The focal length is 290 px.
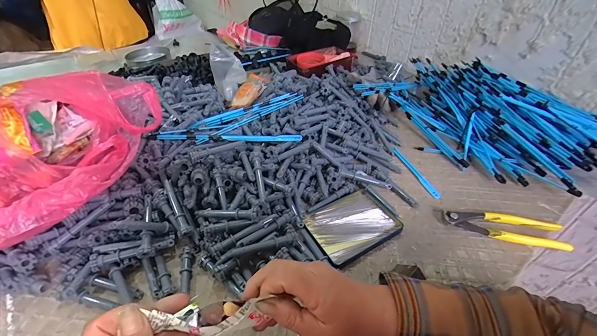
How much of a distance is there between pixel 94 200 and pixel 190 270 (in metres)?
0.169

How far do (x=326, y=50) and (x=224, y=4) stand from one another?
1057mm

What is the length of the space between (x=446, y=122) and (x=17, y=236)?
2.366 feet

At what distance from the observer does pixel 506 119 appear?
0.532 meters

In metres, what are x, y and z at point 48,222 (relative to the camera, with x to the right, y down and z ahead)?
(-0.300, 0.066, 0.343)

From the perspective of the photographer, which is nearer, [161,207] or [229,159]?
[161,207]

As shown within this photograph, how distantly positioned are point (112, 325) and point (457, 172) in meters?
0.544

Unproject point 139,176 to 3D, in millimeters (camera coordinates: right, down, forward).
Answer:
(-250, 13, 452)

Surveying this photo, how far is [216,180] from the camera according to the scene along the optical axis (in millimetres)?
459

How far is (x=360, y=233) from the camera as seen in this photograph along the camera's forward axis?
0.431m

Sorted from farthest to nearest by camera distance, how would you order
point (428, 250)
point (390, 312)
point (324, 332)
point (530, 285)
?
point (530, 285) > point (428, 250) > point (390, 312) > point (324, 332)

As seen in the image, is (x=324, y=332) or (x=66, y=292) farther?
(x=66, y=292)

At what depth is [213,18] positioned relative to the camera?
1762 mm

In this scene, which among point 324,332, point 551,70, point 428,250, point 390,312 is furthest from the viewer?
point 551,70

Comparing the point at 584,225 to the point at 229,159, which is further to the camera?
the point at 584,225

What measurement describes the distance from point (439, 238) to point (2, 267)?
1.919 feet

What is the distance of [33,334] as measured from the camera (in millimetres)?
324

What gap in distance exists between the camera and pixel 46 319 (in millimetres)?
336

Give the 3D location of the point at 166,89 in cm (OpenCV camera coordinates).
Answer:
(-26.7, -15.9, 58.1)

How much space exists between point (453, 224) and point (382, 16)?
70.6cm

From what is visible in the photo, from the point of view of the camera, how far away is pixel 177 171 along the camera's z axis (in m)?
0.442

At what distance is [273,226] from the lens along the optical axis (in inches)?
15.96

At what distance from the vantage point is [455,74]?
0.661 meters
